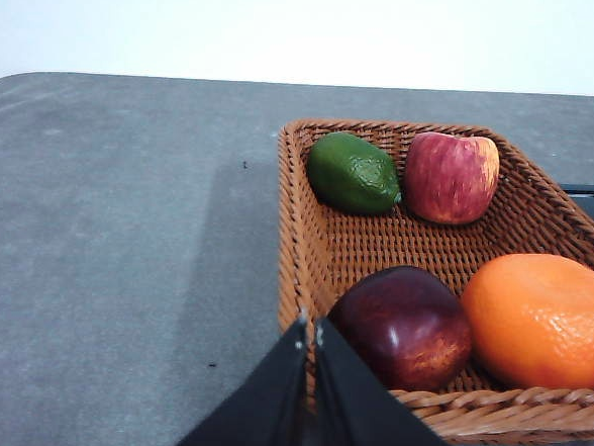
How much is the distance from the point at (108, 142) to the point at (221, 31), in cm? Reply in plain English.
I'd say 26.5 centimetres.
Estimate how far from the lens the point at (144, 168) is. Use cm. Reply in plain English.
44.7 centimetres from the camera.
How far is the point at (58, 426) from where the picture was taken, in cm? Reply in plain English.
It's about 22.3 centimetres away.
The point at (72, 404) or the point at (108, 142): which one is nearer the camera? Reply in plain English.
The point at (72, 404) sits closer.
If I'm looking through this camera, how far away is the point at (61, 30), in cm? Reply in plain English.
Somewhere near 65.1 centimetres.
Determine the distance from the point at (72, 404) to the point at (58, 426). Use cm. Reply in plain English.
I'd say 1.3 centimetres.
